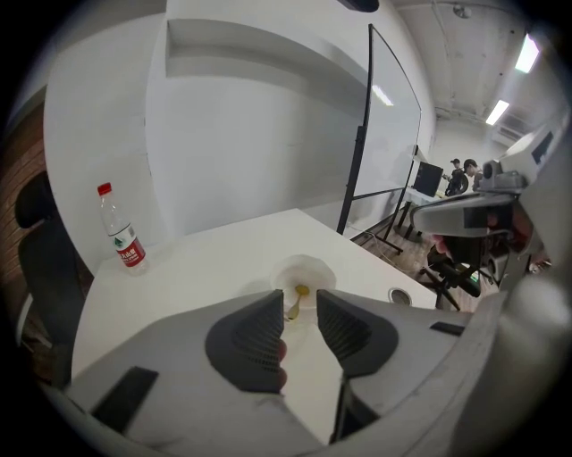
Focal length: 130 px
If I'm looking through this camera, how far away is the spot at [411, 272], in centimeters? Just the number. 121.7
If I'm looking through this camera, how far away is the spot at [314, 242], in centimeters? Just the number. 40.0
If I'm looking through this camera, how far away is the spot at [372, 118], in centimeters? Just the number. 45.2
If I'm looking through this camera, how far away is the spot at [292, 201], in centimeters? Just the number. 77.7
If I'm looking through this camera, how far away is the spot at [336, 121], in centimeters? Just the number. 69.3
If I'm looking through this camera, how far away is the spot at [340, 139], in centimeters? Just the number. 77.5
